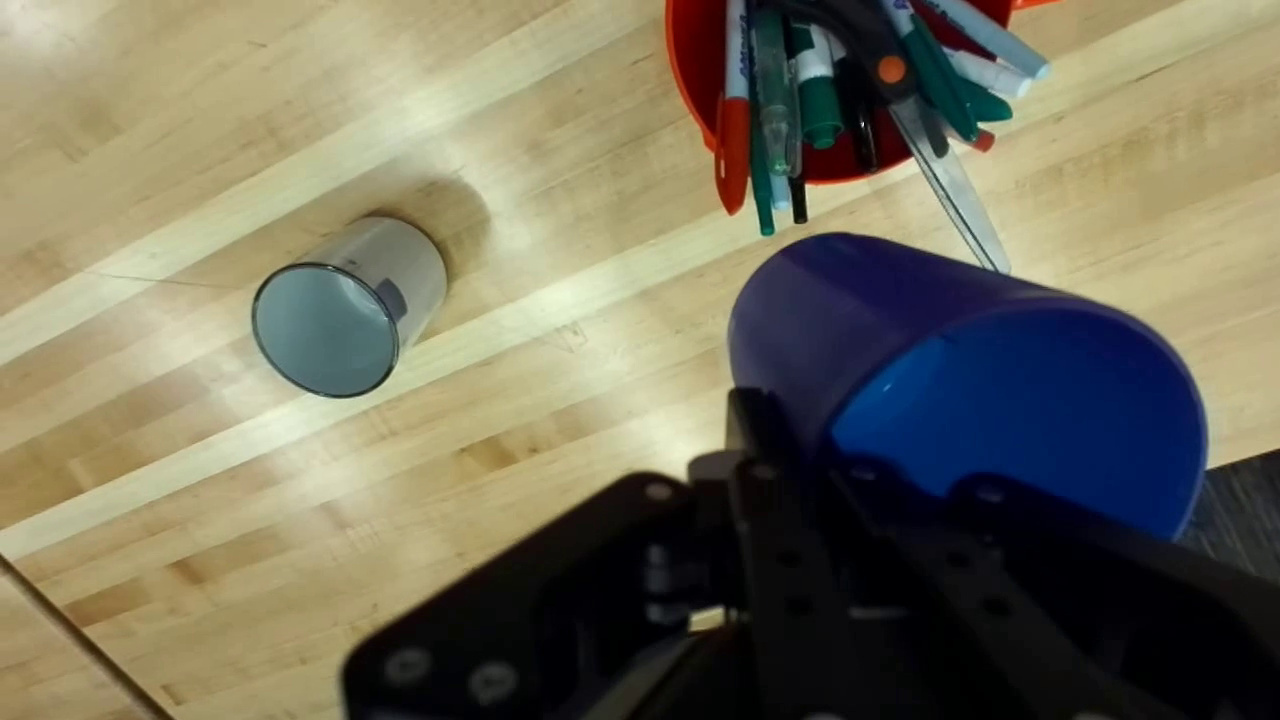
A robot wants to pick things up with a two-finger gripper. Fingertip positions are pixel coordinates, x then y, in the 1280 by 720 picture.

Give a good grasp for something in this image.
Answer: [[281, 245], [417, 367]]

